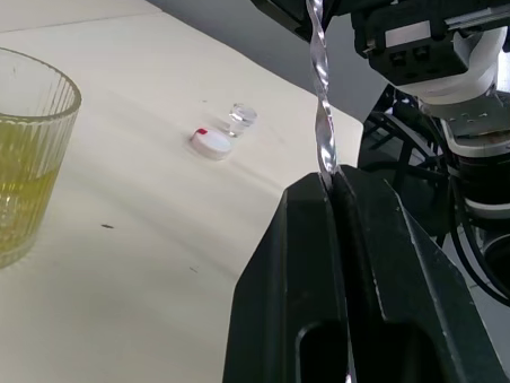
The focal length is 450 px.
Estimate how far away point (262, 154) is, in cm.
47.5
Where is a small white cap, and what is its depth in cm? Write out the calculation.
Location: (210, 142)
Edge pixels: (194, 134), (229, 152)
Size in pixels = √((229 − 194)² + (152 − 134)²) = 39 px
Actual size ≈ 3.7 cm
Distance = focal length × actual size ÷ size in pixels = 450 × 3.7 ÷ 39 = 42.7 cm
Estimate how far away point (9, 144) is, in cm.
19.6
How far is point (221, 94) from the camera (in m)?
0.562
